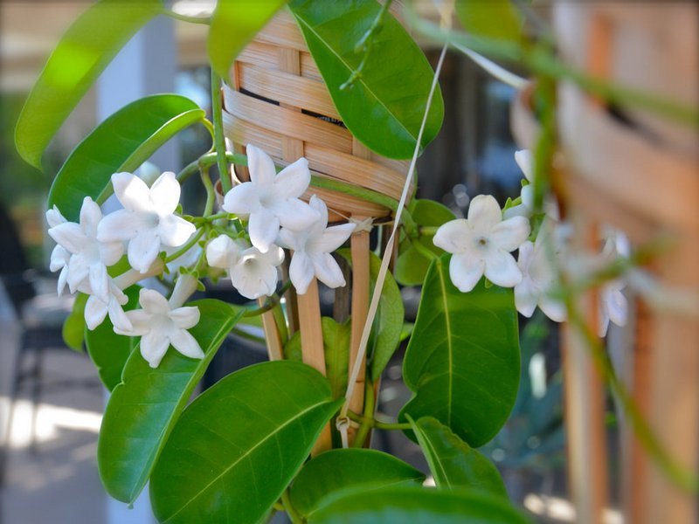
**How wide is the bamboo support stick near (x=313, y=348) where the fingers would close on it? Measure in cm. No need to be exact.**
1

**distance from camera to the white twine near (x=385, y=264)? Measure in cm. No need to be exact.**
48

**How big is the green leaf near (x=153, y=404) along its longest side? Measure in cm. No need to be exact.**
9

